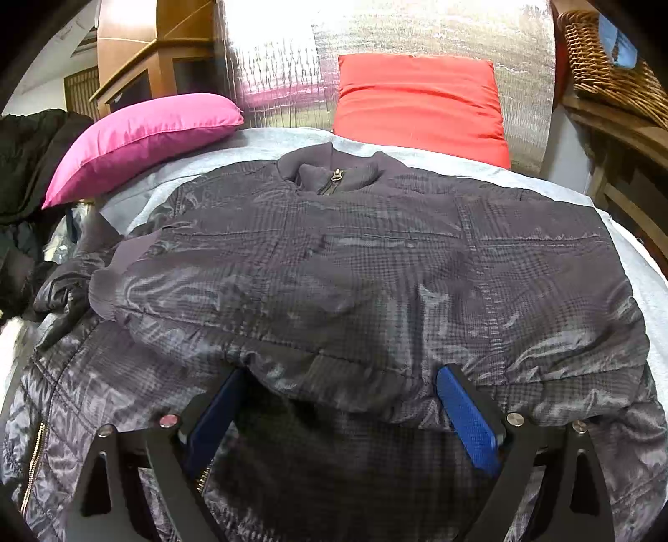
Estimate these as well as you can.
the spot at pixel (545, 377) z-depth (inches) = 3
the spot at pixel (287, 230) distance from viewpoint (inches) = 7
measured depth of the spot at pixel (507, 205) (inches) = 6
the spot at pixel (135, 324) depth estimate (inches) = 5
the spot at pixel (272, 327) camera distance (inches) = 4
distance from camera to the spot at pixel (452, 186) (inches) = 8
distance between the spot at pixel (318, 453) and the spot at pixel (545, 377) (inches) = 4
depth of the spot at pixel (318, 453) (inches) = 4
